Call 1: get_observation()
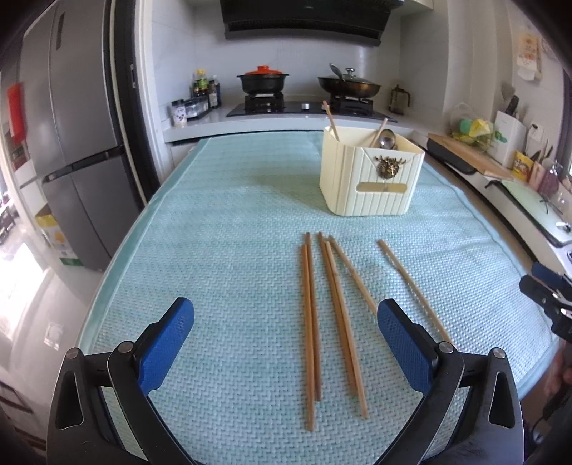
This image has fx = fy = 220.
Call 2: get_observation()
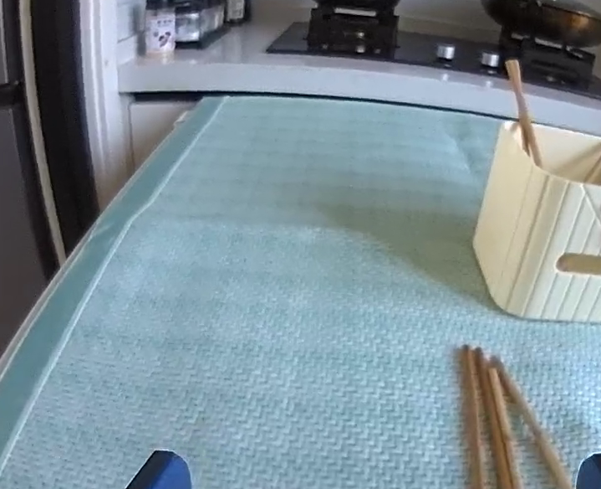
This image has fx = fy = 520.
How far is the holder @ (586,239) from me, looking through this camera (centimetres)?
33.6cm
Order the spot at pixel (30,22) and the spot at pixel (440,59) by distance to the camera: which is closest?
The spot at pixel (30,22)
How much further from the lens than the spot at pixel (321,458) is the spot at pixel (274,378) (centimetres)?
5.3cm
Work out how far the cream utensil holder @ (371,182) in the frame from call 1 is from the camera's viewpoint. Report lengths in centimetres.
31.9cm
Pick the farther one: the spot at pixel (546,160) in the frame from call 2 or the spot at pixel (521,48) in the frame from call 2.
The spot at pixel (521,48) in the frame from call 2
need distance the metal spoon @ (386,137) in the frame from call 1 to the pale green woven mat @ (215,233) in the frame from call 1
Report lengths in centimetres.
36.8cm
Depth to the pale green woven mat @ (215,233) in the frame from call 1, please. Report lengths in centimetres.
33.3cm
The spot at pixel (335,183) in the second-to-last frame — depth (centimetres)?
33.5cm
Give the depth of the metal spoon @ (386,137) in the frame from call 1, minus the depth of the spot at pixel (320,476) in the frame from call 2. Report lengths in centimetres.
11.0cm
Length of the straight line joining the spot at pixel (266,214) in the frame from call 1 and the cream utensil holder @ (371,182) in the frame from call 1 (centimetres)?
18.1cm
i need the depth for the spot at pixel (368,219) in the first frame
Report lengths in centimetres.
35.7cm
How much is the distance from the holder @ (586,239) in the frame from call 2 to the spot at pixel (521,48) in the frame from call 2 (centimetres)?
80.8cm
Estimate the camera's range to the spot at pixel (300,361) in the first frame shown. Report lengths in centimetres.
18.8cm
